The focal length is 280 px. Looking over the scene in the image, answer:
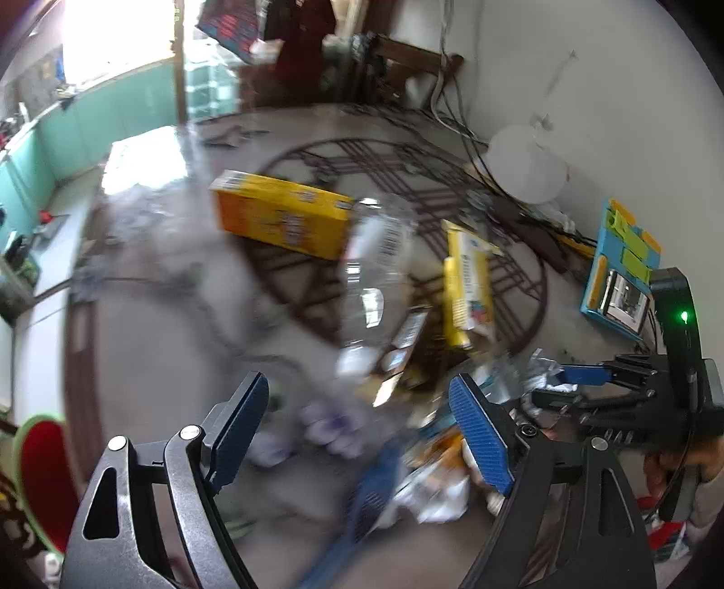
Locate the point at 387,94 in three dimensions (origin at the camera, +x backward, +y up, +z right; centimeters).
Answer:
(-78.4, 71.8, 10.6)

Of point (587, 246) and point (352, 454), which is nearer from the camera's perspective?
point (352, 454)

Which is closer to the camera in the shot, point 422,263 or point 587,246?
point 422,263

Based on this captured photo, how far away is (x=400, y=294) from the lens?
214 mm

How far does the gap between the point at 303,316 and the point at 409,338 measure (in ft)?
0.309

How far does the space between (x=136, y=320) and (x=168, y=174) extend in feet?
0.811

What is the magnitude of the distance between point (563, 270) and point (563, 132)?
0.361 meters

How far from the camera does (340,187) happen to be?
34.9cm

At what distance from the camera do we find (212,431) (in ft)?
0.238

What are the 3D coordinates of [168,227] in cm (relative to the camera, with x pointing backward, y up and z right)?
(-26.0, 8.2, -21.8)

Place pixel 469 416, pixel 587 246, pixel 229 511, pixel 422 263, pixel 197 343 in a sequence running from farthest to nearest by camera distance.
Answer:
pixel 587 246 → pixel 422 263 → pixel 197 343 → pixel 229 511 → pixel 469 416

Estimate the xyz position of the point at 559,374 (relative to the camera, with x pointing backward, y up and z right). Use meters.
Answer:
(-0.202, -0.072, 0.189)

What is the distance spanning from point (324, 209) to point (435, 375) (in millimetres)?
166

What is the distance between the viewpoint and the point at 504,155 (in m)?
0.415

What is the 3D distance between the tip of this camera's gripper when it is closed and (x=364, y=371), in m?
0.053

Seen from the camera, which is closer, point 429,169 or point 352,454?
point 352,454

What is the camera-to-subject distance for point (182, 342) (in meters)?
0.198

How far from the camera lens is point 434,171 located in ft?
1.427

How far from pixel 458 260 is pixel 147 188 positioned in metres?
0.413

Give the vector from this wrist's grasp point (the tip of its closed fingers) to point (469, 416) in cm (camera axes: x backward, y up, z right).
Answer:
(3.5, -1.1, 4.4)

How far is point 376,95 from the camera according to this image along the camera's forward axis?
0.821 meters

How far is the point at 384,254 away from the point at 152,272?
0.230 metres

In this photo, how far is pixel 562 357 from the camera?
267 mm

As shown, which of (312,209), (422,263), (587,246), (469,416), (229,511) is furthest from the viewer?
(587,246)

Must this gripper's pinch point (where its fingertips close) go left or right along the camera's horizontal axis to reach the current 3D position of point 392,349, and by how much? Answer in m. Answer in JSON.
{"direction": "right", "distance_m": 0.025}

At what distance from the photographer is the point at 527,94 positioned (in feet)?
1.470

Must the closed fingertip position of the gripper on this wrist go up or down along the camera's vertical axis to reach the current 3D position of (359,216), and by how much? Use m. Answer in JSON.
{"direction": "up", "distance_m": 0.107}
